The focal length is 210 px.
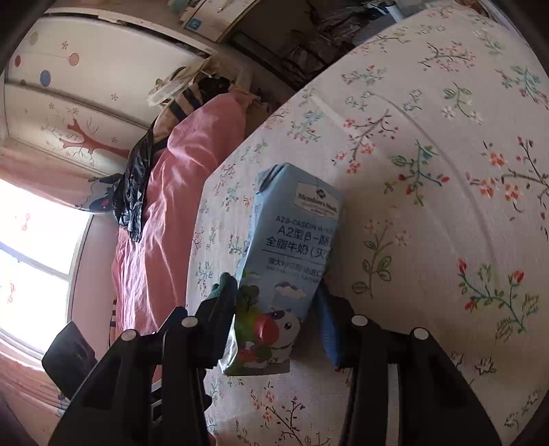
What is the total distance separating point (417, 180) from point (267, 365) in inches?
5.45

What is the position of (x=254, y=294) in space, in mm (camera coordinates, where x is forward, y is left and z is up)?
(106, 10, -33)

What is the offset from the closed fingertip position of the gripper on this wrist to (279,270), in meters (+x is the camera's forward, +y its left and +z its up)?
(-0.023, -0.001, 0.016)

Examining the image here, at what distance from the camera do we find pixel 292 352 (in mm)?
132

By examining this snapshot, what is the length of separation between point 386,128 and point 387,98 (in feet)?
0.108

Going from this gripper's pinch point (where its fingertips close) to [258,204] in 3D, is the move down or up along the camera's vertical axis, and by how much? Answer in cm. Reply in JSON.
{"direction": "up", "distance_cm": 5.0}

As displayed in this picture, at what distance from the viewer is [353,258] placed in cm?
12.1

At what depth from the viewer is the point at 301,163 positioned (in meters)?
0.184

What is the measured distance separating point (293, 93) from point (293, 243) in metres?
1.200

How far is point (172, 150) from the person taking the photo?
50.9cm

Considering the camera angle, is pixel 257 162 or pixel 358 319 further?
pixel 257 162

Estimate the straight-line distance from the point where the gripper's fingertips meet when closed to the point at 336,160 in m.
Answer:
0.106

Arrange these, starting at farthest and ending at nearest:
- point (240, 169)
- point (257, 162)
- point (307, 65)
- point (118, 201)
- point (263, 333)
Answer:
point (118, 201) > point (307, 65) > point (240, 169) > point (257, 162) > point (263, 333)

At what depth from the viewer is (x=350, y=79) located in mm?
161

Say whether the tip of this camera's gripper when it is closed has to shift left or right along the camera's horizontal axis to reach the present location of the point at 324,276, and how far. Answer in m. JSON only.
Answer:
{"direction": "right", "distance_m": 0.032}

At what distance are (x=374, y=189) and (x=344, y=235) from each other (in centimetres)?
3.5

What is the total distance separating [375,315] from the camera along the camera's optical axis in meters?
0.099

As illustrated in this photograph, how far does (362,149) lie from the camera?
0.136 metres

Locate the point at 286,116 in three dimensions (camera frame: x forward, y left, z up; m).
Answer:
(0.229, -0.015, 0.138)

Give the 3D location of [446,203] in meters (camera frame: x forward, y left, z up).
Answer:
(0.083, -0.091, 0.015)

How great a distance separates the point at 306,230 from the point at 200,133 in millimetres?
474

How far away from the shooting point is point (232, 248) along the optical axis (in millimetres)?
233

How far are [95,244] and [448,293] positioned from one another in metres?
1.742

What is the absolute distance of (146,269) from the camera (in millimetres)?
349

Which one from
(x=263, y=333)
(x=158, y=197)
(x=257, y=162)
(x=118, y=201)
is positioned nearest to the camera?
(x=263, y=333)

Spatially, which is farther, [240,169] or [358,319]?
[240,169]
